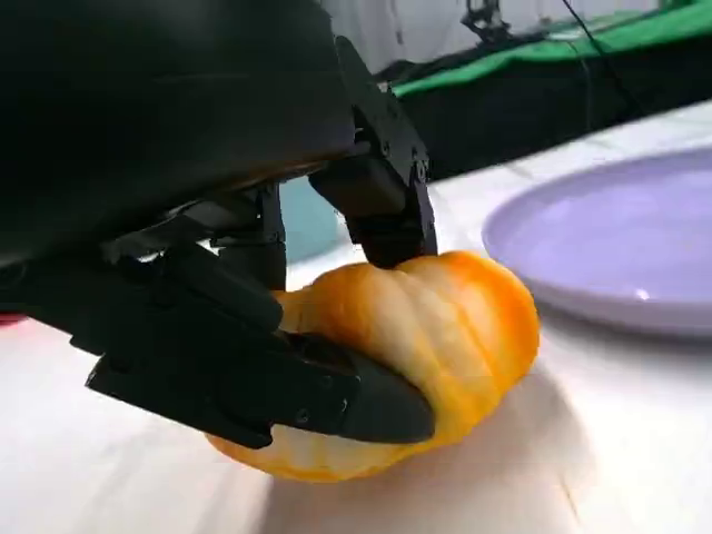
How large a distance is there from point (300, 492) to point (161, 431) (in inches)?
3.90

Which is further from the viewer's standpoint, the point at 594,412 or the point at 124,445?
the point at 124,445

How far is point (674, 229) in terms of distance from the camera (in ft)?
0.82

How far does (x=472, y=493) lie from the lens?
13.8 centimetres

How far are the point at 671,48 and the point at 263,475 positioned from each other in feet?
3.00

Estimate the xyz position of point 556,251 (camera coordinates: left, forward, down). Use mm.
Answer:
(-116, 259, -10)

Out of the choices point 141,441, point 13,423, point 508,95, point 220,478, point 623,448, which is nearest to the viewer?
point 623,448

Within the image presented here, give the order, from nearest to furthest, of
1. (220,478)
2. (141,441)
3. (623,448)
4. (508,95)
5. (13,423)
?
(623,448), (220,478), (141,441), (13,423), (508,95)

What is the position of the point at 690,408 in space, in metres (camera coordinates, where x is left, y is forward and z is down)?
(-0.110, 0.145, 0.047)

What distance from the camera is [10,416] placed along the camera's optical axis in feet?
0.92

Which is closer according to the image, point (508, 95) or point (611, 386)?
point (611, 386)

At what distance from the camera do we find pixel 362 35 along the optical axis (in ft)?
6.10

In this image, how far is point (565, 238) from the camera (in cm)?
27.0

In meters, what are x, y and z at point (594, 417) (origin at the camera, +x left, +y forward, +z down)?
(-0.082, 0.152, 0.053)

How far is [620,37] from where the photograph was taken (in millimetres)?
735

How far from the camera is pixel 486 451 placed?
0.15 metres

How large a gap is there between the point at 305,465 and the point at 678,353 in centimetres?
14.9

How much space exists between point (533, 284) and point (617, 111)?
2.405ft

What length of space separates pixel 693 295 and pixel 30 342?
0.52m

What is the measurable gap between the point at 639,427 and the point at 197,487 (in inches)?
6.49

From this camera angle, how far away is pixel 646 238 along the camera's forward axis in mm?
251

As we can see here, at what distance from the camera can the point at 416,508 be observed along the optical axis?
139 millimetres

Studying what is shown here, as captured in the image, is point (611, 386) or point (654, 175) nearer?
point (611, 386)
